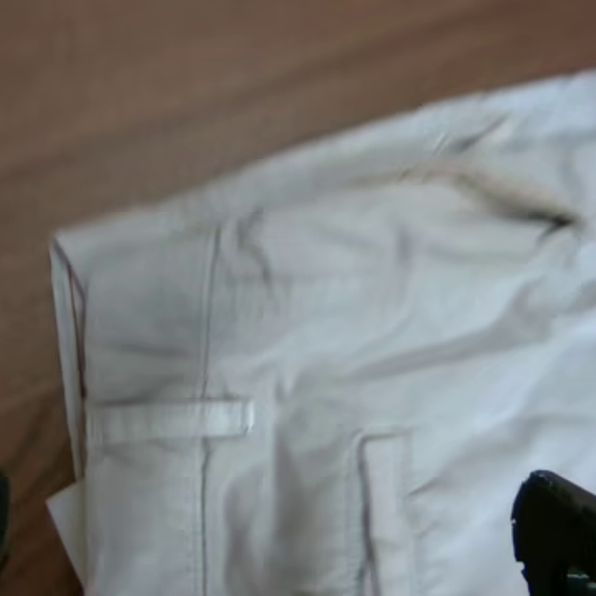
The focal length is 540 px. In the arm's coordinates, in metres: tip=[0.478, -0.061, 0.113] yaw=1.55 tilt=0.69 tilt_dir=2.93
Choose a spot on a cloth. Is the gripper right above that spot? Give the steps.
Cloth: at (467, 300)
Where the gripper would land: (216, 450)
Gap right in the image ~ 0.111 m
Gap up in the image ~ 0.064 m
Image right, in the arm's axes = (cos(yaw), sin(yaw)) = (cos(1.55), sin(1.55)) = (0.021, 1.000)
Image up, in the arm's axes = (-sin(yaw), cos(yaw)) = (-1.000, 0.021)
Move = gap right * image right + gap up * image up = 0.111 * (0.021, 1.000) + 0.064 * (-1.000, 0.021) = (-0.062, 0.112) m
Goal = tip + move = (0.478, -0.061) + (-0.062, 0.112) = (0.416, 0.051) m
Distance to move = sqrt((-0.062)**2 + 0.112**2) = 0.128 m
Lined up (within 0.02 m)? 0.128 >= 0.02, so no
